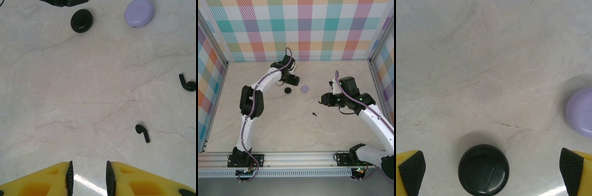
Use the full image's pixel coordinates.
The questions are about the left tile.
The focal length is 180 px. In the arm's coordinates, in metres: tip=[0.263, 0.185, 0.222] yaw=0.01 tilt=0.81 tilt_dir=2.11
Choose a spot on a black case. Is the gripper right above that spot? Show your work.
Black case: at (82, 20)
Spot straight below the gripper: (154, 151)
Offset right in the image ~ -0.113 m
Offset up in the image ~ 0.257 m
Image right, in the arm's axes = (cos(yaw), sin(yaw)) = (cos(0.01), sin(0.01)) = (1.000, 0.010)
Image up, in the arm's axes = (-sin(yaw), cos(yaw)) = (-0.010, 1.000)
Move = offset right * image right + offset up * image up = -0.113 * (1.000, 0.010) + 0.257 * (-0.010, 1.000) = (-0.116, 0.256) m
Goal = tip + move = (0.263, 0.185) + (-0.116, 0.256) = (0.147, 0.441) m
Length of the move = sqrt((-0.116)**2 + 0.256**2) = 0.281 m
Lined up (within 0.02 m)? 0.281 >= 0.02, so no
